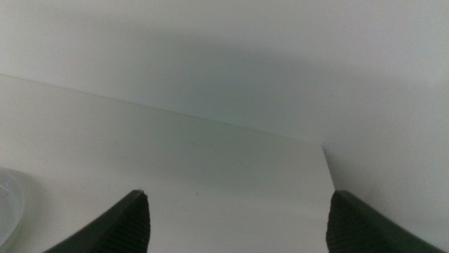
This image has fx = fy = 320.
How far to go forward till I'm level with the white bowl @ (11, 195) (cm)? Round it. 24 centimetres
Is the white bowl sitting left or right of the fingertips? Left
